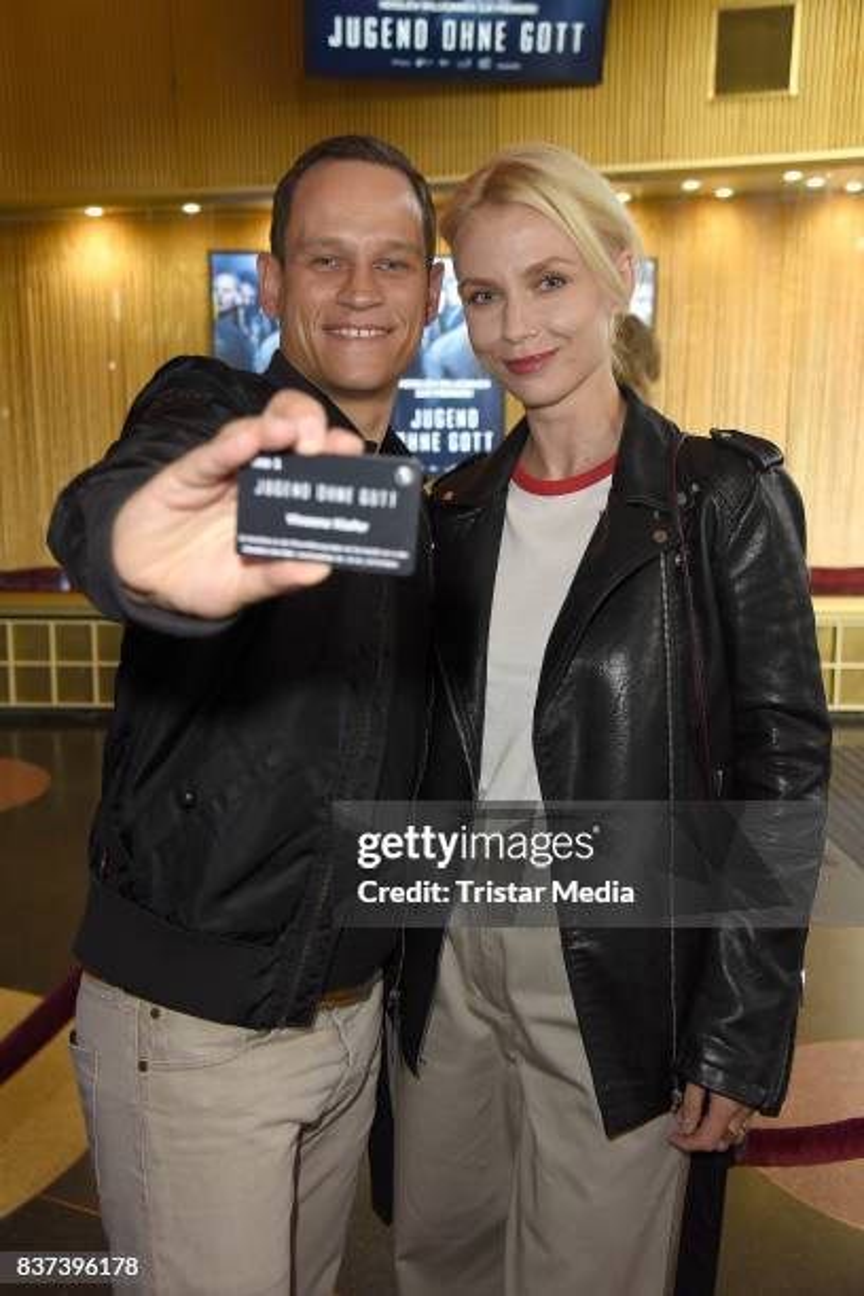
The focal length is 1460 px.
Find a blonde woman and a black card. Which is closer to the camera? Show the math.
Blonde woman: pixel (598, 721), depth ≈ 112.6 cm
Black card: pixel (331, 511), depth ≈ 74.2 cm
Comparison: 74.2 < 112.6
Closer: black card
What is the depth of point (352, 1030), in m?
1.13
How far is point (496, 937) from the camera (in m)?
1.16
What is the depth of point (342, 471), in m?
0.74
